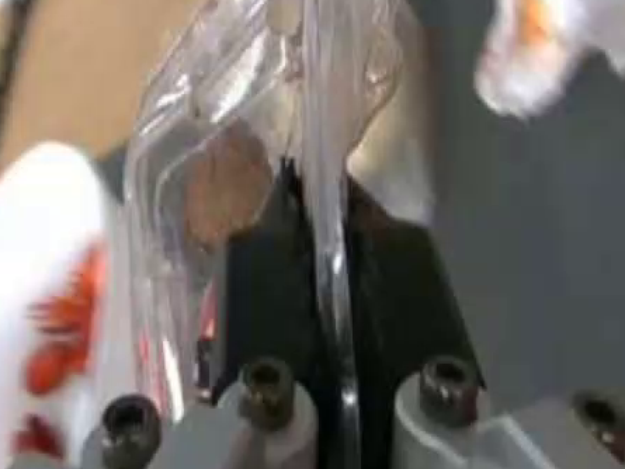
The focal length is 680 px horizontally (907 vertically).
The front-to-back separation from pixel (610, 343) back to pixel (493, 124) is 52 mm.
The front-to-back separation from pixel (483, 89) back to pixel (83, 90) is 301 mm.
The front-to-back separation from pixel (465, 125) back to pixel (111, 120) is 242 mm.
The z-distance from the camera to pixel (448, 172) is 332 mm.
